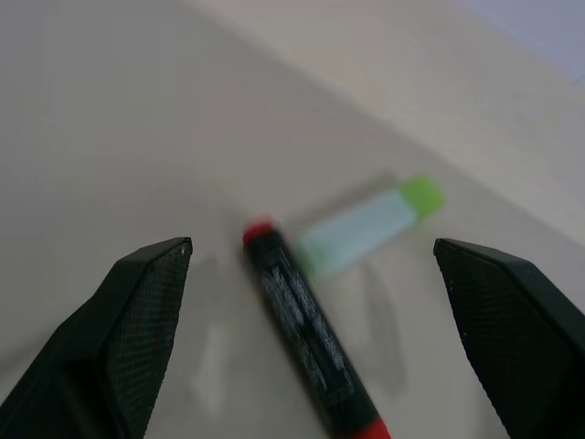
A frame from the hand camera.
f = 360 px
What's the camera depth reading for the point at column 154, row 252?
about 3.2 inches
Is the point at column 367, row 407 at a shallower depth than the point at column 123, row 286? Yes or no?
no
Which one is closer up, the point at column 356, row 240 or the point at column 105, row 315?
the point at column 105, row 315
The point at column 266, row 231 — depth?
about 5.7 inches
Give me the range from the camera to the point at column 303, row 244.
about 6.0 inches
